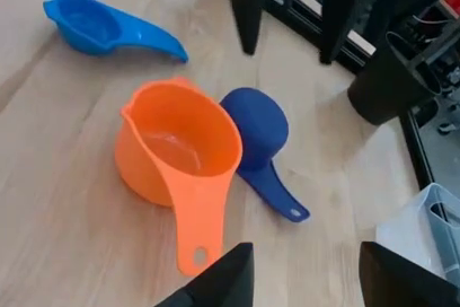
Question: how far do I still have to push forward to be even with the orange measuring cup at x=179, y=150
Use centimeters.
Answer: About 19.0 centimeters

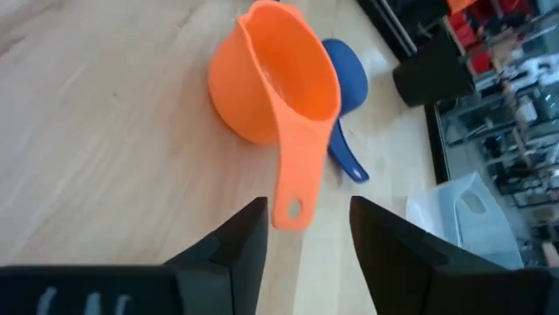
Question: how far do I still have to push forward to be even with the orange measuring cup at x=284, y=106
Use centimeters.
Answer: About 4.6 centimeters

